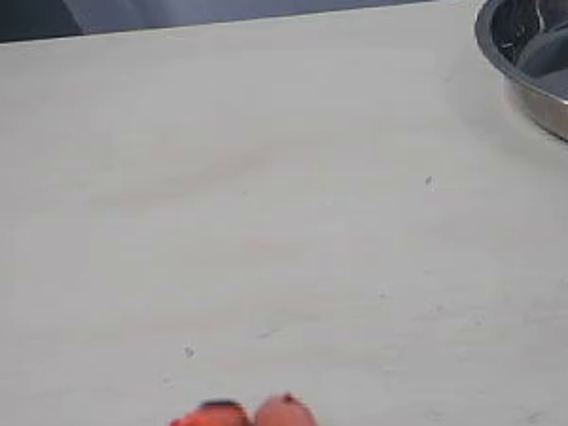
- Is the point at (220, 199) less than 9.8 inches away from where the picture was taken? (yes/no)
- no
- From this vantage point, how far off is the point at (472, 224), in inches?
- 18.3 inches
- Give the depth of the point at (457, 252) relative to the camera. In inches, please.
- 17.6 inches
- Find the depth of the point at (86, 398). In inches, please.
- 15.0 inches
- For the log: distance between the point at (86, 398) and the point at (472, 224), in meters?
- 0.207 meters
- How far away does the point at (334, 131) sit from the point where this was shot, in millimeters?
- 558 millimeters
